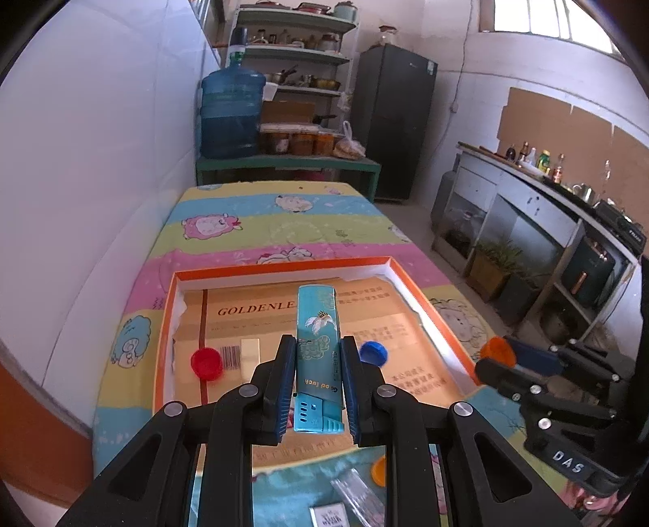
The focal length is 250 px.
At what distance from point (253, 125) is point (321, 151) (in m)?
0.33

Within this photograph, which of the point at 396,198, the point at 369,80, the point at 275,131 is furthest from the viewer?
the point at 396,198

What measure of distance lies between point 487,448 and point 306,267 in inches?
11.57

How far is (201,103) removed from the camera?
729 mm

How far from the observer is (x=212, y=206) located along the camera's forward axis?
0.51 meters

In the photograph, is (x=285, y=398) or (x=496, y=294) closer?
(x=285, y=398)

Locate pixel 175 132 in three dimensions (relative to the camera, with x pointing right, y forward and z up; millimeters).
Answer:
(-380, 494, 383)

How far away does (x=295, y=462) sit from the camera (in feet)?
0.52

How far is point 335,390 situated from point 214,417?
0.196 feet

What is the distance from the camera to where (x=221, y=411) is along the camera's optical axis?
0.07m

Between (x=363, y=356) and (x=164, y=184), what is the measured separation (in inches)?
20.85

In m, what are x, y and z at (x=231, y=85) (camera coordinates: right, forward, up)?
(-0.335, 0.701, 0.734)

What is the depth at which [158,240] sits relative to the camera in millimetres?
383

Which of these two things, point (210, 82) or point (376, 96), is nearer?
point (210, 82)

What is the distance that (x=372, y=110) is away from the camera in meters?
1.65

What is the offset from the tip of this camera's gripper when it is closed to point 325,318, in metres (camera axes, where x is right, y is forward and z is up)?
(0.004, 0.001, 0.014)

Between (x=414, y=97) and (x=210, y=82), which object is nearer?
(x=210, y=82)

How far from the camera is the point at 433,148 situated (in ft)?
6.47

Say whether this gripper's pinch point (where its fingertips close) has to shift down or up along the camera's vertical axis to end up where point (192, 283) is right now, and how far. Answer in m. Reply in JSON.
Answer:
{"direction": "up", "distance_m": 0.029}

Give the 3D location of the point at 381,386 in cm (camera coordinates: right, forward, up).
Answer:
(2.2, 8.1, -3.8)

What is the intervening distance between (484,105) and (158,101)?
219.1cm

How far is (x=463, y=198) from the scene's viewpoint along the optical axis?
1.30 m

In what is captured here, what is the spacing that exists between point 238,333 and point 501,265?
1366 mm

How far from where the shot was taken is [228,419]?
6.4 cm

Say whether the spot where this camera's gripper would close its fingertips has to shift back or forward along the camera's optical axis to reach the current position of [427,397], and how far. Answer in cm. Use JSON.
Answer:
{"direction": "forward", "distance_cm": 8.6}

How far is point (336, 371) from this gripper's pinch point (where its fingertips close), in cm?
2.2

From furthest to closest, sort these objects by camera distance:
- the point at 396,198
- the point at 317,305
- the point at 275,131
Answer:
the point at 396,198 > the point at 275,131 > the point at 317,305
